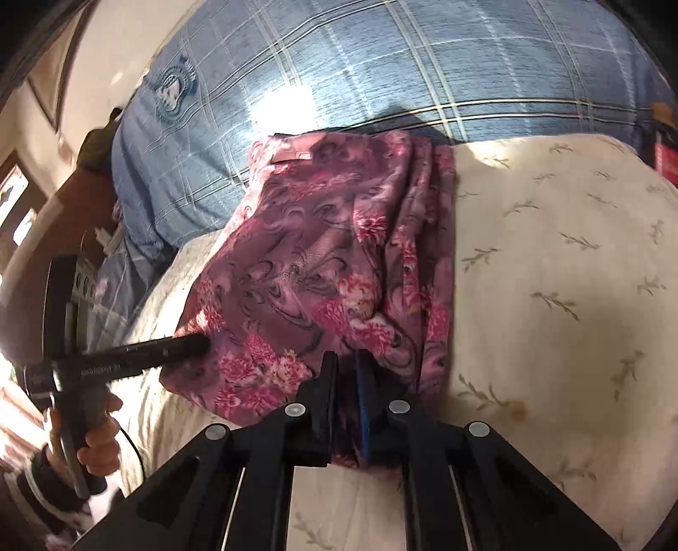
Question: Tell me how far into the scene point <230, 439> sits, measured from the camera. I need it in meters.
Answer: About 0.061 m

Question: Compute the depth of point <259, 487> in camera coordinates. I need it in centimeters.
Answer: About 4.5 cm

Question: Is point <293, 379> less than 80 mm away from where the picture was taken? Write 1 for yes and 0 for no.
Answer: 0

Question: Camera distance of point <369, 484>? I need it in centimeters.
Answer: About 9.4 cm

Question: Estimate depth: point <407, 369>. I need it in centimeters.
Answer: About 10.8 cm

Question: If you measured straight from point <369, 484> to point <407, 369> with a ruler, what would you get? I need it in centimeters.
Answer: About 5.6 cm

